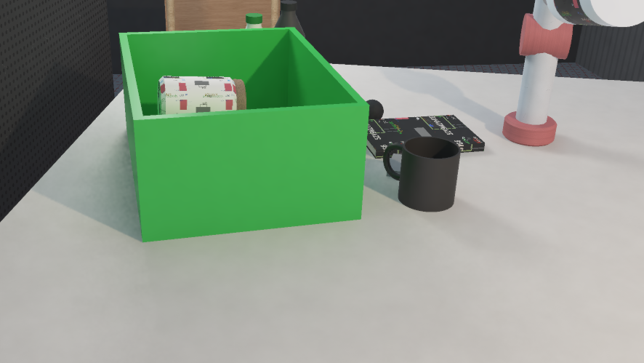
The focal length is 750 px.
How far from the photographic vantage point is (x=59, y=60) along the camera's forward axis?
4.730 ft

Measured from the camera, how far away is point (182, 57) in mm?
1272

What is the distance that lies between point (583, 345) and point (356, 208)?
0.35 meters

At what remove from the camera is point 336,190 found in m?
1.02

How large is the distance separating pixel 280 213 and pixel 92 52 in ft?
2.69

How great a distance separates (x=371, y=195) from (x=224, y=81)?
279 millimetres

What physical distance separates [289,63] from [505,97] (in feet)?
1.61

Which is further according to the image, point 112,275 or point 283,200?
point 283,200

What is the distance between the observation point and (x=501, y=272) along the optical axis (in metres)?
0.94

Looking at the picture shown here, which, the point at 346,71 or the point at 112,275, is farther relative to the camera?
the point at 346,71

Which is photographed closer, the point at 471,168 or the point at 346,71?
the point at 471,168

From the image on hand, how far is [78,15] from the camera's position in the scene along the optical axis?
5.000ft

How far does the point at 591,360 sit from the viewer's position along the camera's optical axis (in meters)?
0.79

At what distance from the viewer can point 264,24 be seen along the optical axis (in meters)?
2.79

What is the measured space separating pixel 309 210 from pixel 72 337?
1.177 ft

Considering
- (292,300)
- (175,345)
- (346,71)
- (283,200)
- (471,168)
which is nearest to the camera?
(175,345)

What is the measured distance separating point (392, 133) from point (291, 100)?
189mm

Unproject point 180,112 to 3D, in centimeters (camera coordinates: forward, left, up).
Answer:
(109.5, 20.8, 10.1)

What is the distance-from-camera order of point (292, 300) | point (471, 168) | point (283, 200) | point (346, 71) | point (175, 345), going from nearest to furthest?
point (175, 345) → point (292, 300) → point (283, 200) → point (471, 168) → point (346, 71)

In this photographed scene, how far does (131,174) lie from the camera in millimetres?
1145

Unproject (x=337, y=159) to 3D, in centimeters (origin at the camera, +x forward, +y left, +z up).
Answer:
(99.5, -2.1, 2.9)

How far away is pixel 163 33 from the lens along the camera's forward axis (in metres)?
1.25

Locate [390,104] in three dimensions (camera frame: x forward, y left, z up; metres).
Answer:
(1.476, -0.136, 0.153)
